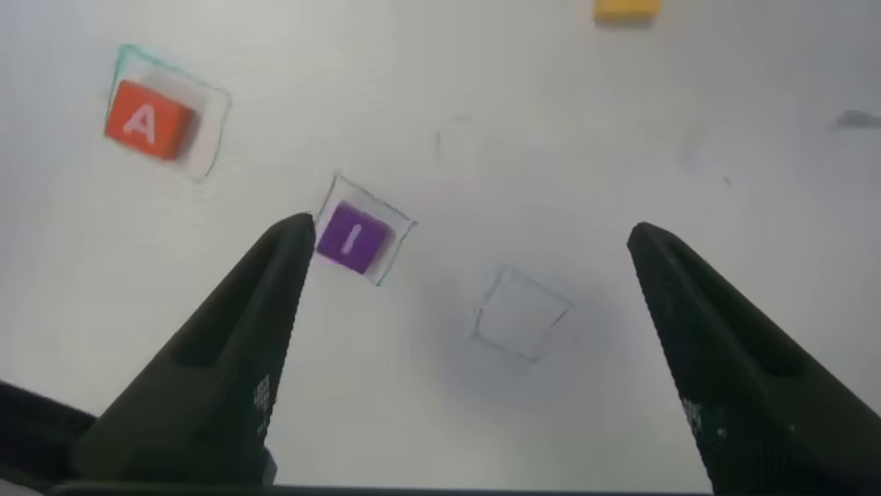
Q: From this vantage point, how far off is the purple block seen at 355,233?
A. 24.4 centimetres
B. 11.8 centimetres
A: A
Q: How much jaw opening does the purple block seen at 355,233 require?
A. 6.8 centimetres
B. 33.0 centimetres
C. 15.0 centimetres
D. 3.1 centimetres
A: D
